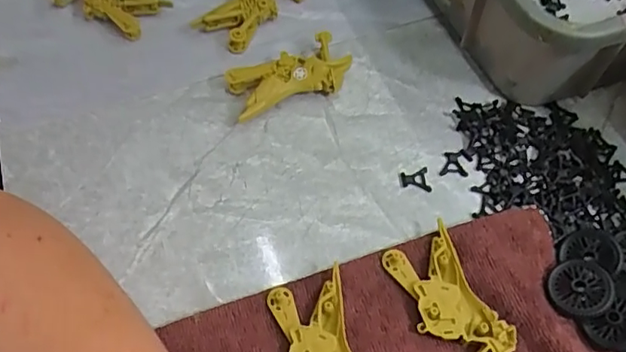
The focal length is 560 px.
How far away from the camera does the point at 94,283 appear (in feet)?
1.008

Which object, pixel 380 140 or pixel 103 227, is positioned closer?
pixel 103 227

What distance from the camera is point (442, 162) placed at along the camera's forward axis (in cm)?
42.7

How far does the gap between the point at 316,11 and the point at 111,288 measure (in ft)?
1.024

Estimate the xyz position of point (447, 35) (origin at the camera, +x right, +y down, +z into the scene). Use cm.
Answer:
(11.9, -12.4, 49.4)

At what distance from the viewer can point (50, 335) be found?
28.1 centimetres

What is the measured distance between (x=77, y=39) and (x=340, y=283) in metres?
0.334

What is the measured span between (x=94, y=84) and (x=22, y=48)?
8.6 cm

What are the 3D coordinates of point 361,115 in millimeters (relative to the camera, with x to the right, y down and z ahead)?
(39, -49, 451)

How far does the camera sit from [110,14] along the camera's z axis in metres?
0.494

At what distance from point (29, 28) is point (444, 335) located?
0.447 m

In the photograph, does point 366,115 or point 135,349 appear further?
point 366,115

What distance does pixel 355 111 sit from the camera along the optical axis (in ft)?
1.480

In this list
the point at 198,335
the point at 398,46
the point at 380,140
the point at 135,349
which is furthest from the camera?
the point at 398,46

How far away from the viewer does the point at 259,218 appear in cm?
39.8

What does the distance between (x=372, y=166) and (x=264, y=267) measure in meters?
0.112

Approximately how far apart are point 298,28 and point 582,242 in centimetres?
28.8

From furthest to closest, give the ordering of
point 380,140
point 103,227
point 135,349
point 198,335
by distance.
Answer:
1. point 380,140
2. point 103,227
3. point 198,335
4. point 135,349

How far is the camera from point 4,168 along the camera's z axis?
1.353 feet

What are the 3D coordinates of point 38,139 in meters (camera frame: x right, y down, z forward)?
(-0.216, -0.029, 0.435)

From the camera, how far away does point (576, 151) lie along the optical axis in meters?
0.427

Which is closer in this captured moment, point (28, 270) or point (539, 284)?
point (28, 270)

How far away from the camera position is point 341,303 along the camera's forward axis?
0.354 metres
